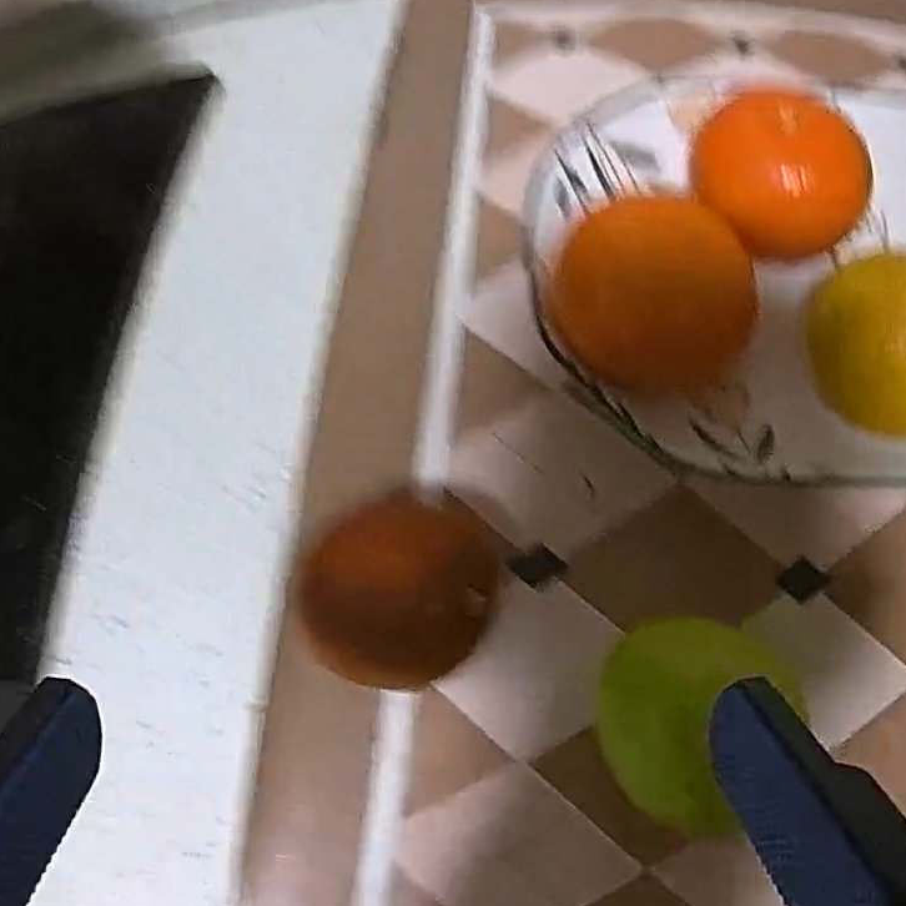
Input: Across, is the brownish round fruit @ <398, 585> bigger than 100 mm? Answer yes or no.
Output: no
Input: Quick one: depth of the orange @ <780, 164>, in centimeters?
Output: Roughly 19.3 cm.
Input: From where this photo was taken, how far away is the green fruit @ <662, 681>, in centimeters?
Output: 16.8 cm.
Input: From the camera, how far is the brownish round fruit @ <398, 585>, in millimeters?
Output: I'd estimate 187 mm.
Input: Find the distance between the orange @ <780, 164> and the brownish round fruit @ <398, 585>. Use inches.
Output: It comes to 6.4 in.
